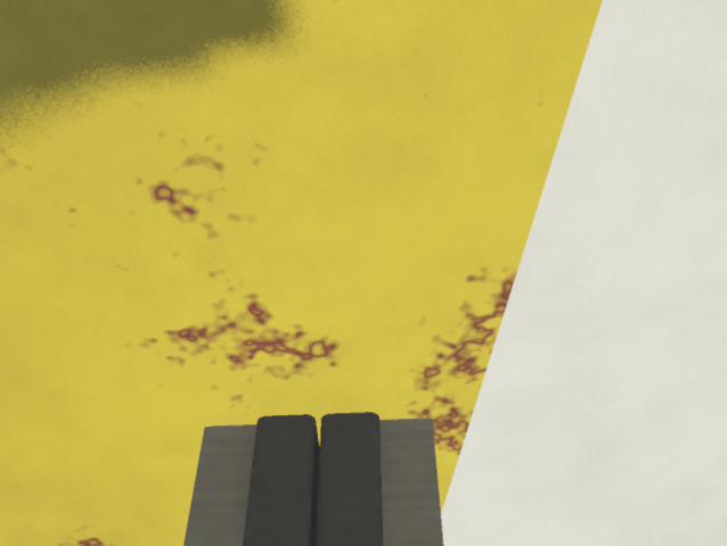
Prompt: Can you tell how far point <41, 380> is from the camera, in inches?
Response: 11.9 inches

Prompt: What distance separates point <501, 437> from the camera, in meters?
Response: 0.353 meters

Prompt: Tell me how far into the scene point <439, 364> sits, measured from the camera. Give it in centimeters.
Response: 31.5 centimeters

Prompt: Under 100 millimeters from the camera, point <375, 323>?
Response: No

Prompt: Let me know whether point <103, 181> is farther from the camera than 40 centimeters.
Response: No

